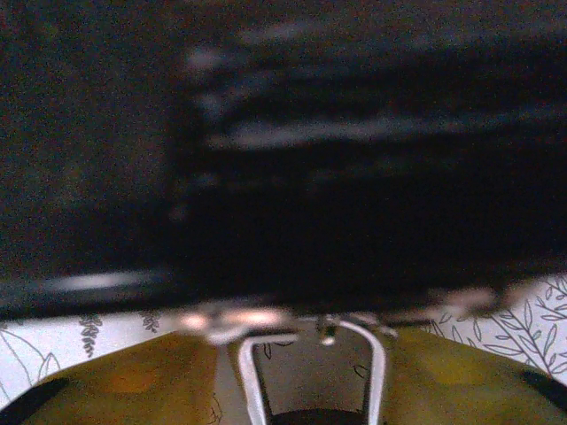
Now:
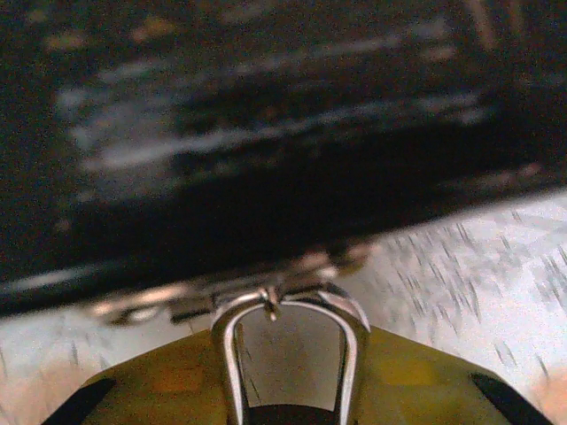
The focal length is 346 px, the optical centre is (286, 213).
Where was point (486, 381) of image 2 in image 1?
on the gripper
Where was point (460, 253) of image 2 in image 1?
out of view
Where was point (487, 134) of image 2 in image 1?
out of view
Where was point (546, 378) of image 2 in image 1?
out of view
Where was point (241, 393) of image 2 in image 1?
on the gripper
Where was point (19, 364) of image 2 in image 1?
out of view
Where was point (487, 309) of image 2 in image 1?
out of view
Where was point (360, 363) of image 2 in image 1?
on the gripper
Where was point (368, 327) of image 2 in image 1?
on the gripper
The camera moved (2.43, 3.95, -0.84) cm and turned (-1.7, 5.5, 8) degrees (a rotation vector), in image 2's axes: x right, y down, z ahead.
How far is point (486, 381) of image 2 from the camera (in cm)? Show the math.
Match in image 1: it moves with the camera, so can't triangulate
Depth by eye ≈ 6.1 cm
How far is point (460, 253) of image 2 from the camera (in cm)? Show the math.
Match in image 1: out of view, so can't triangulate
Depth by eye ≈ 10.6 cm
